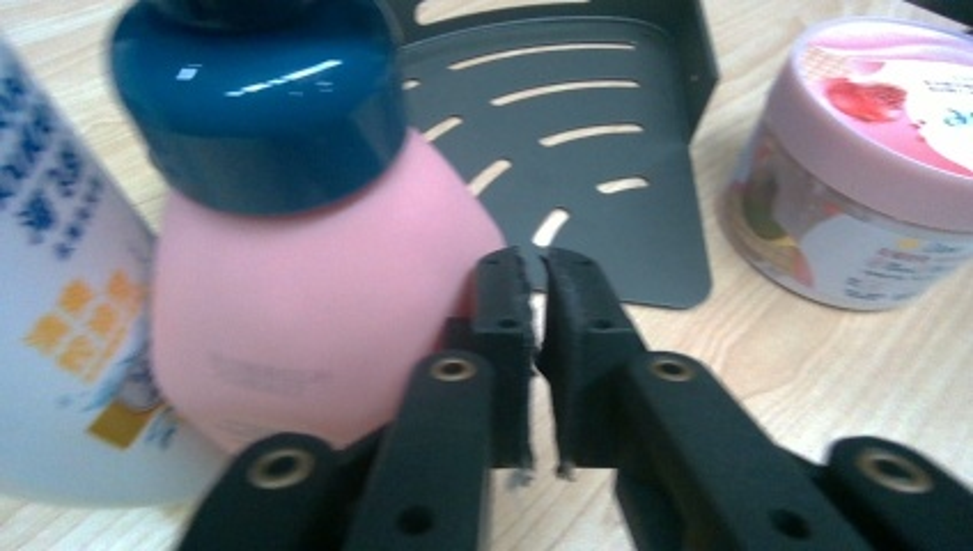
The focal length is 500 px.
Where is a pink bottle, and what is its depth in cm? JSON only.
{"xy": [329, 233], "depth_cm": 8.9}
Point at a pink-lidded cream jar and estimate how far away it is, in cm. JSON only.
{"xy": [850, 198], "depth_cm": 16.4}
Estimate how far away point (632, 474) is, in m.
0.072
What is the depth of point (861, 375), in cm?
18.3
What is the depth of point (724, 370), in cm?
18.2
